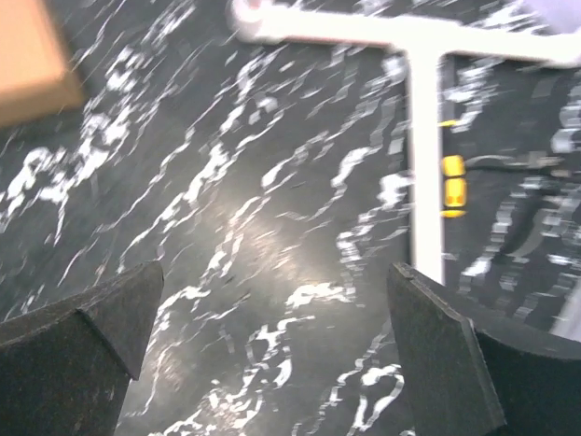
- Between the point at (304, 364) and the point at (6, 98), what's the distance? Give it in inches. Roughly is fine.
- 14 inches
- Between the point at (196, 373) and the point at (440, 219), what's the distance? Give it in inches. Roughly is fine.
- 12 inches
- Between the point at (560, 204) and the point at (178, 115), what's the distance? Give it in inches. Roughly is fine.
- 17 inches
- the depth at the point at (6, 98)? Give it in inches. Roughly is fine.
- 14 inches
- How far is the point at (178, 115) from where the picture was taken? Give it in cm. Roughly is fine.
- 41 centimetres
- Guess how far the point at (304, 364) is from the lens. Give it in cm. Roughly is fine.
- 39 centimetres
